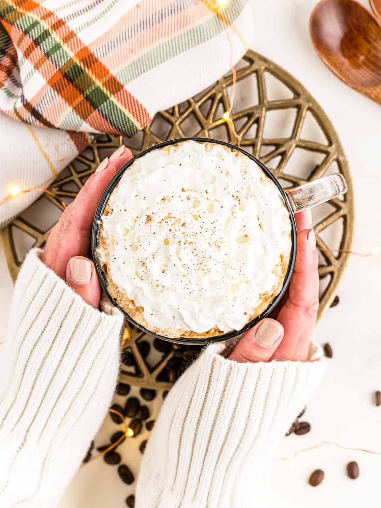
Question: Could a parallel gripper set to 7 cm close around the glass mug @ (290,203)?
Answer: No

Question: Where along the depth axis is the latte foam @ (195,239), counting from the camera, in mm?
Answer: 279 mm

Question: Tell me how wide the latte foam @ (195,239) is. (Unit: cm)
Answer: 9.0 cm

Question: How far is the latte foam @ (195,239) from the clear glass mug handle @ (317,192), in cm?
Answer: 7.0 cm

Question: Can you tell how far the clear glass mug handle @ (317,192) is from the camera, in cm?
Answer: 30.4 cm

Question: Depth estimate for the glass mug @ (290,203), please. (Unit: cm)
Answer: 30.3 cm

